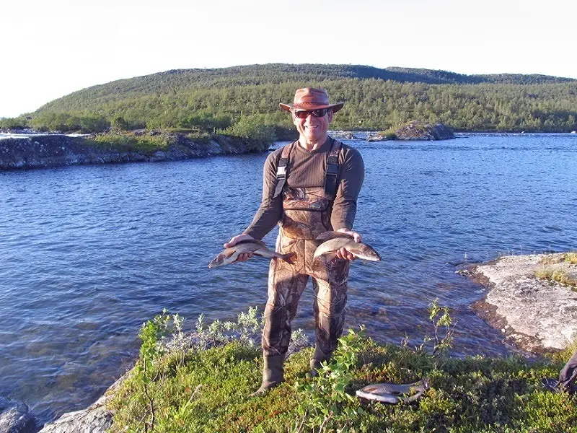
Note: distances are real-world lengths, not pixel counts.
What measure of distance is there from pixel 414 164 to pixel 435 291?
3758 centimetres

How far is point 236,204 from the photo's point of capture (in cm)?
2634

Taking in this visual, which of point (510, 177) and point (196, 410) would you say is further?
point (510, 177)

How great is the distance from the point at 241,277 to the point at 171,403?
8.65 m

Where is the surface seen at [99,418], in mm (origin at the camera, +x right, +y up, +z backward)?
(-2666, -2839, -5965)

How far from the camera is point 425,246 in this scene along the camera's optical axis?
18.1m

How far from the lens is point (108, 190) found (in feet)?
99.6

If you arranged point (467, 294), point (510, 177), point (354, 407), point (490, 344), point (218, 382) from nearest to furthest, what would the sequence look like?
point (354, 407) < point (218, 382) < point (490, 344) < point (467, 294) < point (510, 177)

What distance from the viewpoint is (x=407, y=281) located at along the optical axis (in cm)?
1405

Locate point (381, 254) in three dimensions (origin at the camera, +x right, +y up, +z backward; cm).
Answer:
(366, -149, -1672)

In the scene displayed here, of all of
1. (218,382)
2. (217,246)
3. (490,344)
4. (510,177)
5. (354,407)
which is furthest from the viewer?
(510,177)

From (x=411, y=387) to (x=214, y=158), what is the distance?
51.9 meters

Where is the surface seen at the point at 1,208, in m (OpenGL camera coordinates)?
(-16.20, 0.43, -23.94)

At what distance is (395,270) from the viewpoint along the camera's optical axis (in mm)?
15141

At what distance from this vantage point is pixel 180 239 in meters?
19.0

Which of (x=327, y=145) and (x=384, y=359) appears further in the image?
(x=384, y=359)

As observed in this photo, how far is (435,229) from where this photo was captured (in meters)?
21.0

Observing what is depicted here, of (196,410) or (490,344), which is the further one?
(490,344)

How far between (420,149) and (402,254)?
183 ft

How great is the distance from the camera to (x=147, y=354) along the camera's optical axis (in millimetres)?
4352

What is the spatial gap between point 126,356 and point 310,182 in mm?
6621

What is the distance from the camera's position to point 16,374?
28.1ft

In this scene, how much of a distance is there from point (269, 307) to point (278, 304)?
5.4 inches
